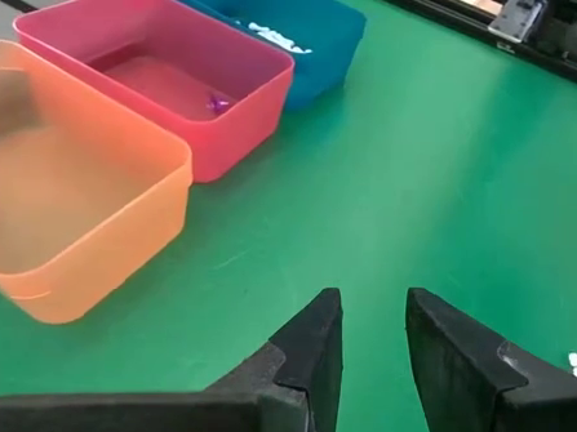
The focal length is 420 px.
The gripper is lined up with the pink bin at (165, 90) once it moves 18.0 centimetres left and 5.0 centimetres up.
Relative to the gripper, the orange bin at (23, 276) is on the left.
